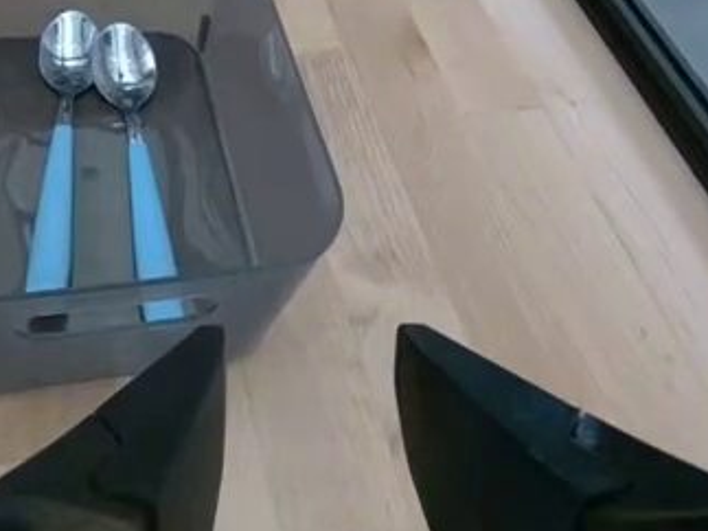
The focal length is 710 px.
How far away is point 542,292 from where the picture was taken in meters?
0.32

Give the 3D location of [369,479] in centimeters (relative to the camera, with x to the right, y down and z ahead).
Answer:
(0.4, 7.5, 25.9)

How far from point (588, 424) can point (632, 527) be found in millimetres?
20

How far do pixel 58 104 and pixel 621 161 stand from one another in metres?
0.28

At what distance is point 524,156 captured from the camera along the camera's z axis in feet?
1.19

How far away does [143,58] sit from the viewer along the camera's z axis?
1.000 feet

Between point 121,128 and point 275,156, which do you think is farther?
point 121,128

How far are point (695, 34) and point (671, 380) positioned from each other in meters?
2.02

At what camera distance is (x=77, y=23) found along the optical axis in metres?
0.30

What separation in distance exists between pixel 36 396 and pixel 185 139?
13.0cm

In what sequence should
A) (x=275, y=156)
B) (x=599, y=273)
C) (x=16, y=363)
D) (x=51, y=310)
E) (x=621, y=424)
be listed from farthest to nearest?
(x=599, y=273), (x=621, y=424), (x=275, y=156), (x=16, y=363), (x=51, y=310)

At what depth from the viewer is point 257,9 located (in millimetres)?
258

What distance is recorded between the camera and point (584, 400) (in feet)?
0.99

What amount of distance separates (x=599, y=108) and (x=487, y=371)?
0.34 metres

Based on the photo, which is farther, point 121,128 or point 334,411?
point 121,128

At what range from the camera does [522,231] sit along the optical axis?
0.34 metres

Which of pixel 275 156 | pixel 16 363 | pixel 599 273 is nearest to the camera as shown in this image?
pixel 16 363

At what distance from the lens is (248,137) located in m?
0.29

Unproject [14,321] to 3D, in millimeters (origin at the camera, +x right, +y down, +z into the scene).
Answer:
(-94, 16, 185)

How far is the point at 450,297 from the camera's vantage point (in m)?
0.31

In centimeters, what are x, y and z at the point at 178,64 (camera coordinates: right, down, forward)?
(-8.5, -9.7, 33.1)

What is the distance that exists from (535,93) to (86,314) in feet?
0.91

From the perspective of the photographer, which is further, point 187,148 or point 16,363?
point 187,148
